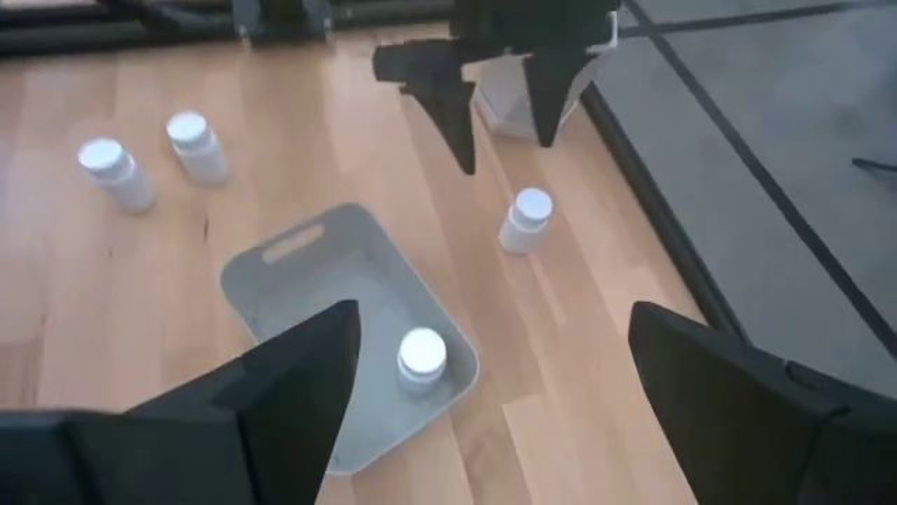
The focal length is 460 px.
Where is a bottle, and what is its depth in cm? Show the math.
Pixel: (107, 162)
Edges: (104, 188), (134, 158)
Size in the image = sqrt((134 - 104)**2 + (188 - 158)**2) = 42 px
Physical size ~ 3.9 cm
Depth = focal length * physical size / size in the image = 460 * 3.9 / 42 = 42.7 cm
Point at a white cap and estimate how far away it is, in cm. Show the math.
Pixel: (422, 349)
Edges: (423, 328), (423, 373)
Size in the image = 373 - 328 = 45 px
Physical size ~ 3.5 cm
Depth = focal length * physical size / size in the image = 460 * 3.5 / 45 = 35.8 cm
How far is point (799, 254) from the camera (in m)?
1.60
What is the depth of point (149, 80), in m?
0.56
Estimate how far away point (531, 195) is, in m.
0.45
